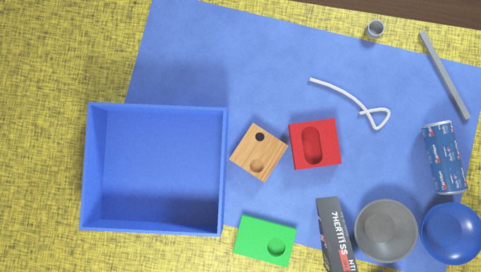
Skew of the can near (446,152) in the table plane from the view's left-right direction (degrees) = 78
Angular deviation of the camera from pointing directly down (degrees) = 4
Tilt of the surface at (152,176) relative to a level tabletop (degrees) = 0
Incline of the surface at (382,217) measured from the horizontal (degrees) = 0
